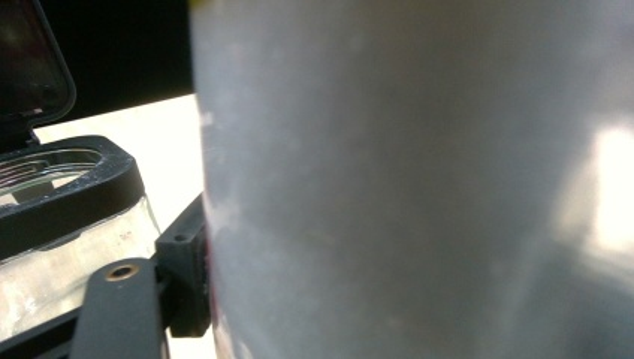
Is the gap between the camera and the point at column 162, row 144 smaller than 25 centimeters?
no

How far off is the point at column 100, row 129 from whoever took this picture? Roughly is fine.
42 centimeters

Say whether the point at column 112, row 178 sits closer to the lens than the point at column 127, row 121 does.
yes

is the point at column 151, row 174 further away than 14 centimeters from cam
yes

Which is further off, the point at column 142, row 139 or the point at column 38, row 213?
the point at column 142, row 139

